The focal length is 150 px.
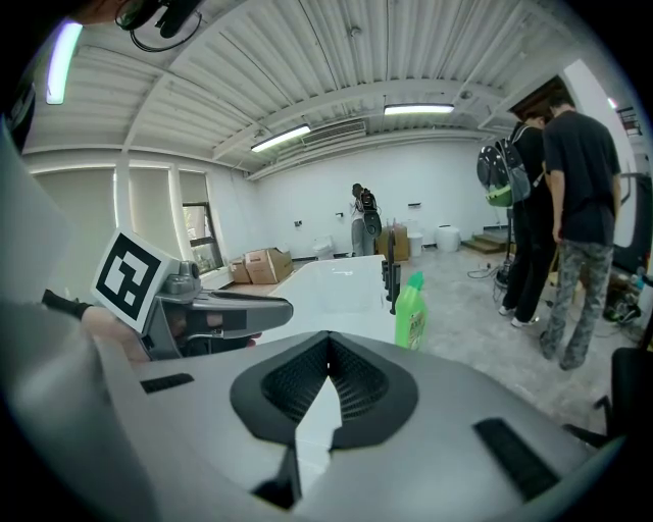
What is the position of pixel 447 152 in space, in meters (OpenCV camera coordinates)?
(2.555, -2.302, 2.458)

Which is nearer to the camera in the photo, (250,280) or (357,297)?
(357,297)

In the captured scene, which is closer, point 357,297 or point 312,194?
point 357,297

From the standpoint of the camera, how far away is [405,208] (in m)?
3.071

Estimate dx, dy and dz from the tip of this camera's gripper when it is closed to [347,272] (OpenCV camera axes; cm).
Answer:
(16.6, 7.3, 124.2)

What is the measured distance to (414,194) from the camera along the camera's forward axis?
115.60 inches

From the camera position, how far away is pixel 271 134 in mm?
2144

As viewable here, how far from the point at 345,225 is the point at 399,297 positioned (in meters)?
3.359

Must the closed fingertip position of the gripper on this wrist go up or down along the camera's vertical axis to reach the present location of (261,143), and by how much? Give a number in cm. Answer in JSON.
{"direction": "up", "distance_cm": 203.6}

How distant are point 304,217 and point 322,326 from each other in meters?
3.046

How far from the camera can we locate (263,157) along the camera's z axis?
317.3 centimetres

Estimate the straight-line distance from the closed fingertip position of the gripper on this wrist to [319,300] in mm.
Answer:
1324

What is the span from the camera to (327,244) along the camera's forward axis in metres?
3.288

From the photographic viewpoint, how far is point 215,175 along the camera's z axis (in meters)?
2.664

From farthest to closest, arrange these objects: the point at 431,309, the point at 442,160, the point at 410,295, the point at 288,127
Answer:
the point at 442,160, the point at 288,127, the point at 431,309, the point at 410,295

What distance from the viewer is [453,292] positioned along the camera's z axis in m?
1.408

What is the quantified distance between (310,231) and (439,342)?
133.62 inches

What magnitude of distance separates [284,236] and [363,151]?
2.829 metres

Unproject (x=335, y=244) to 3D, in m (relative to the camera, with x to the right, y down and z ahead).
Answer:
(0.141, -0.348, 3.718)

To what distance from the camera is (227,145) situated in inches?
82.96

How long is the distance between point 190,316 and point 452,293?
197.4 centimetres

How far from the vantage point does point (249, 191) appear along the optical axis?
3.582m

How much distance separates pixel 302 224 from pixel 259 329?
3.821 meters

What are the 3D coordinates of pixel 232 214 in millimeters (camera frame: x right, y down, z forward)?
(-2203, -996, 3094)

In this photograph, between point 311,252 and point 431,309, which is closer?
point 431,309

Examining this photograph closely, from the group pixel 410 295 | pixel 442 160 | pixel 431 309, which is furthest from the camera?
pixel 442 160

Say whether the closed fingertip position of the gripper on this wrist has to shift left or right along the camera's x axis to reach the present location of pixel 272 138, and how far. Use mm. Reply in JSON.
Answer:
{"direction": "left", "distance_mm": 926}
